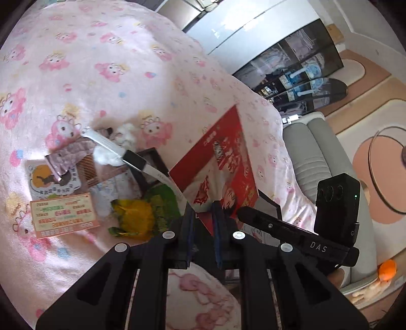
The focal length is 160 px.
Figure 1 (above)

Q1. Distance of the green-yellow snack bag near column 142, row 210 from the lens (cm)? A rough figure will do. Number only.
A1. 23

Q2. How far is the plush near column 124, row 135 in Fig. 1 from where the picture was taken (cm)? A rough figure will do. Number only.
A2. 27

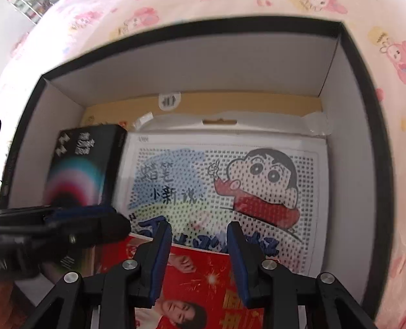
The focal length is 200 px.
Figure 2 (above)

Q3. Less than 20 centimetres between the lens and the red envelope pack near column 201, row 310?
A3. yes

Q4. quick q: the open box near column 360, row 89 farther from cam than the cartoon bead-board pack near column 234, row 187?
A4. no

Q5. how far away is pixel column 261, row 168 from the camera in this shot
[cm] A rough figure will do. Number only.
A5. 13

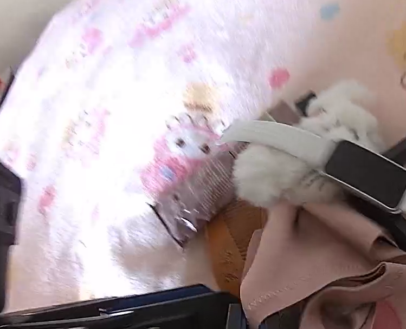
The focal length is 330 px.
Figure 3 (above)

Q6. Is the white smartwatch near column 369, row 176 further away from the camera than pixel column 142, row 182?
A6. no

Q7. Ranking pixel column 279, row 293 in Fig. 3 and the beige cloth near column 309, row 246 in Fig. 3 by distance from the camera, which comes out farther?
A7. beige cloth near column 309, row 246 in Fig. 3

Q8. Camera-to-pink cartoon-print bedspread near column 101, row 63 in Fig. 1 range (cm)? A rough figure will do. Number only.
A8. 27

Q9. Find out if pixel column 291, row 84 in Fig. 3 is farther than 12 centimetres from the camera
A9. yes

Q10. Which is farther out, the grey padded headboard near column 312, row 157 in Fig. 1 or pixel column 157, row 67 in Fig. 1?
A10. grey padded headboard near column 312, row 157 in Fig. 1

